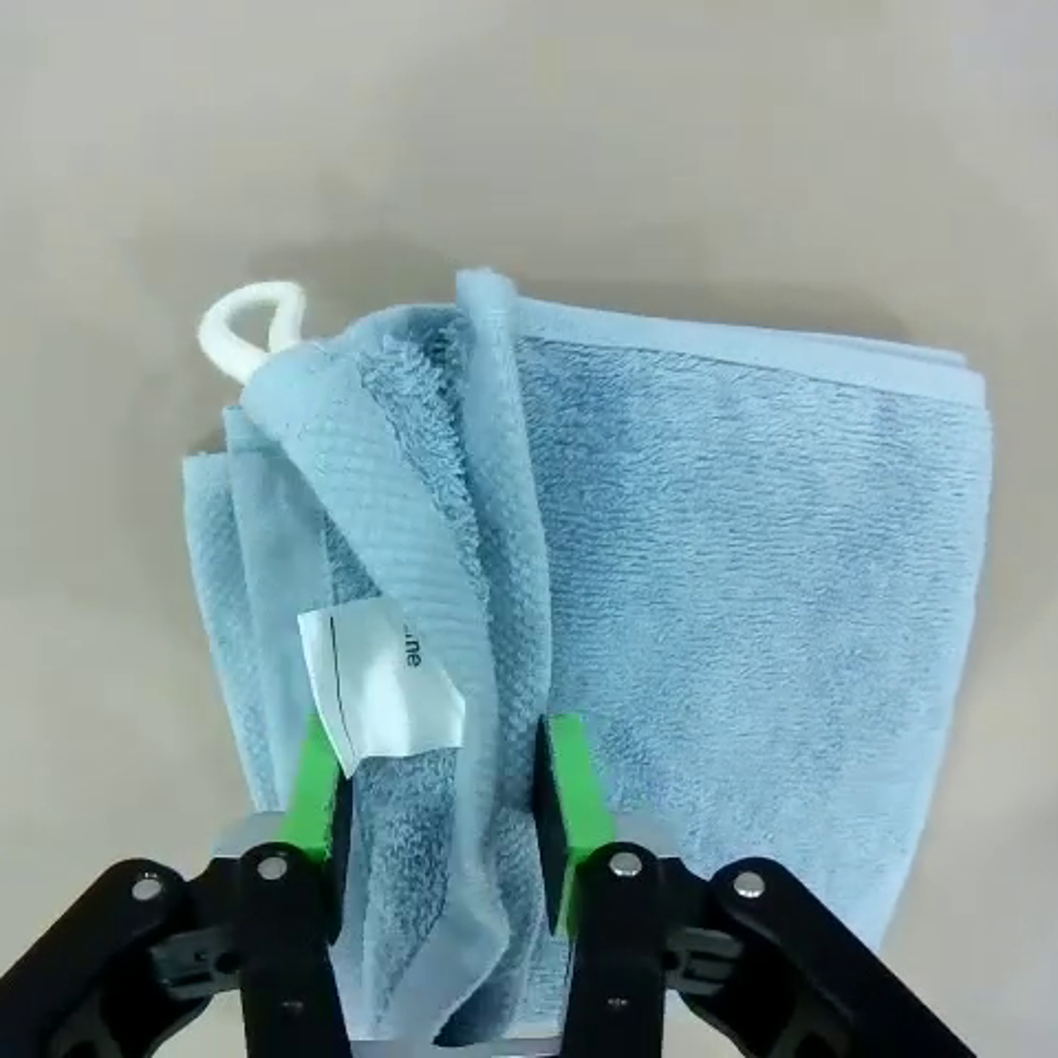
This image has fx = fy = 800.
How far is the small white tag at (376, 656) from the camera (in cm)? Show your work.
Real span ≈ 2.8 cm
Opposite edges: (360, 599), (404, 754)
Apparent span = √((404 - 360)² + (754 - 599)²) = 161 px
Distance from the camera = focal length × real span / apparent span = 800 × 2.8 / 161 = 13.9 cm
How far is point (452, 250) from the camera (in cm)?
15.4
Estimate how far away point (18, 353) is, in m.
0.159
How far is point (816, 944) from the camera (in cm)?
8.2
